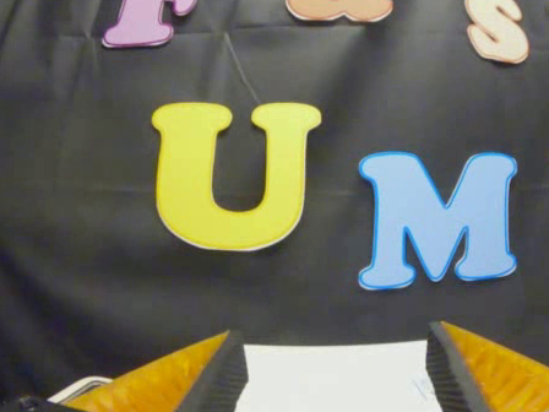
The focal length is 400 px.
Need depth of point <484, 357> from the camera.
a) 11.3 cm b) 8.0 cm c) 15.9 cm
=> a
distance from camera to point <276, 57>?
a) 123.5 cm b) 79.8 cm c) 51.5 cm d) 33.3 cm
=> b
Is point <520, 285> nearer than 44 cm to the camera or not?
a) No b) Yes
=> a
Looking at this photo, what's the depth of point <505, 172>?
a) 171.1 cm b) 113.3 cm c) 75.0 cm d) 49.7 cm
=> c
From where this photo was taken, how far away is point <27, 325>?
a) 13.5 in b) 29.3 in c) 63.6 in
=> b
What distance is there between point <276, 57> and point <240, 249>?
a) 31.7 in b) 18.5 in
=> b
